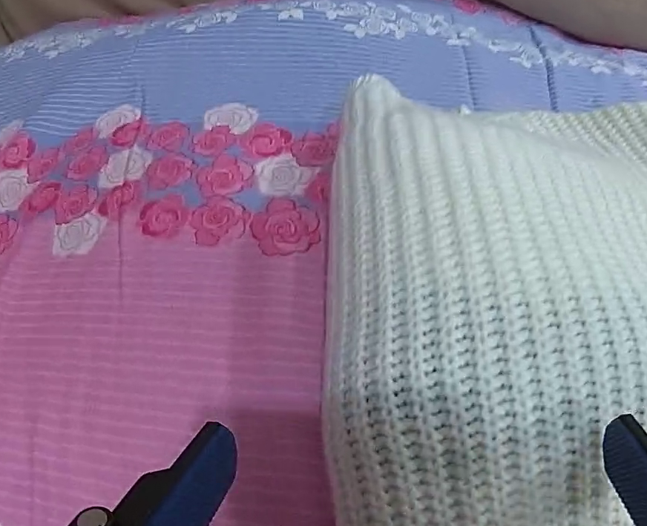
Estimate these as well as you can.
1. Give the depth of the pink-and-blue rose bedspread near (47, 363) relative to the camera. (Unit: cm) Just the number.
18.8
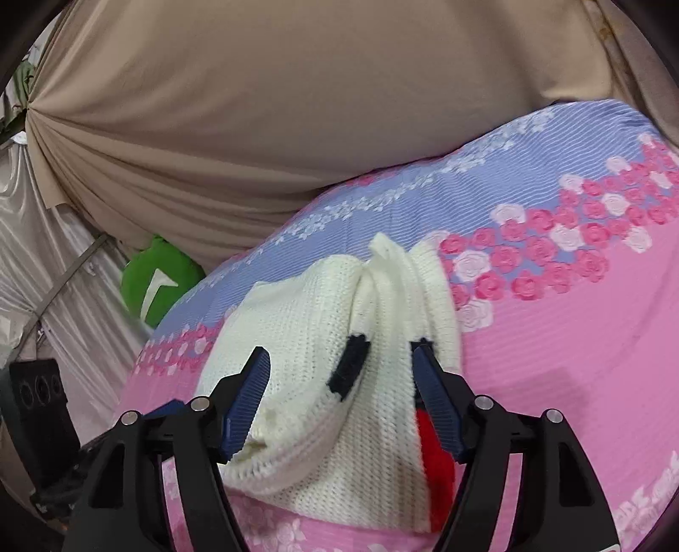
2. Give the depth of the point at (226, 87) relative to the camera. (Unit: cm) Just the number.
32.2
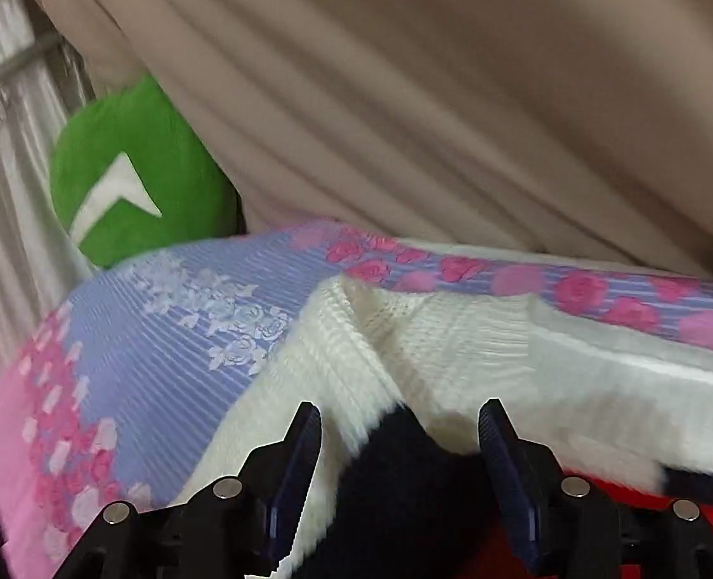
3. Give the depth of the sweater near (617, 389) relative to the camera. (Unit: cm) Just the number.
12.8
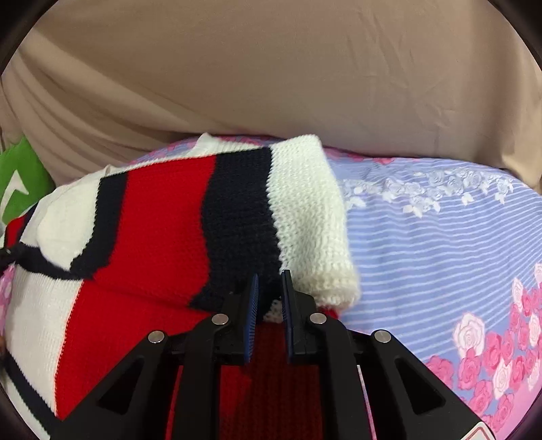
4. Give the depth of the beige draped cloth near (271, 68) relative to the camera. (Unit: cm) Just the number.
14.9
